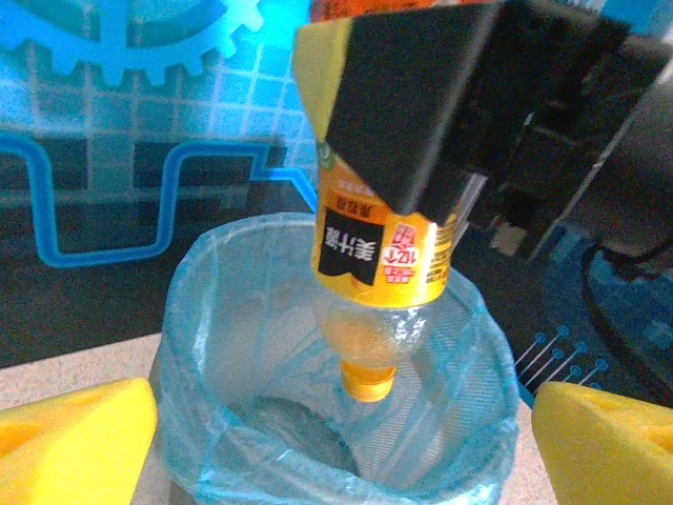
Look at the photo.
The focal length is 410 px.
Prompt: Could you estimate how far the spot at pixel <446, 124> is from the camera in cm? No need to be exact. Answer in a sentence.
Response: In this image, the depth of the spot at pixel <446, 124> is roughly 11 centimeters.

Prompt: Depth of the spot at pixel <431, 160> from the viewer in cm? No need to be exact. Answer in a sentence.
Response: The spot at pixel <431, 160> has a depth from the camera of 12 centimeters.

Prompt: Is the spot at pixel <437, 102> further back in the scene than the spot at pixel <15, 238>?
Response: No

Prompt: Check if the spot at pixel <46, 318> is closer to camera than the spot at pixel <131, 435>.
Response: No

Prompt: What's the range from the camera to the spot at pixel <597, 93> in cm? No need to be exact. Tell me briefly.
Response: The spot at pixel <597, 93> sits 9 centimeters from the camera.

Prompt: Kindly provide the distance between the spot at pixel <446, 124> and the spot at pixel <597, 93>. Report lengths in cm. No need to be exact. Answer in a sentence.
Response: The straight-line distance between the spot at pixel <446, 124> and the spot at pixel <597, 93> is 3 centimeters.

